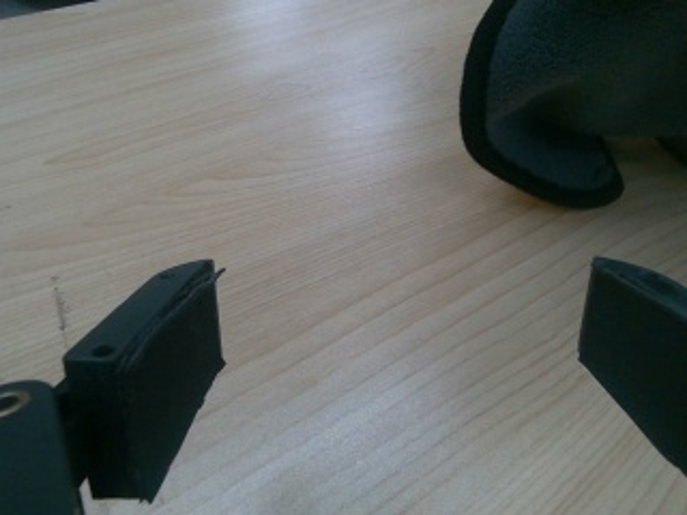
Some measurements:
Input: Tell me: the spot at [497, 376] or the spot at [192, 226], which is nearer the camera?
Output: the spot at [497, 376]
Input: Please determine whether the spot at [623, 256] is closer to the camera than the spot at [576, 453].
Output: nope
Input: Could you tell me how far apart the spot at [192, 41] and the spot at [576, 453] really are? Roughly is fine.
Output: 0.33 m
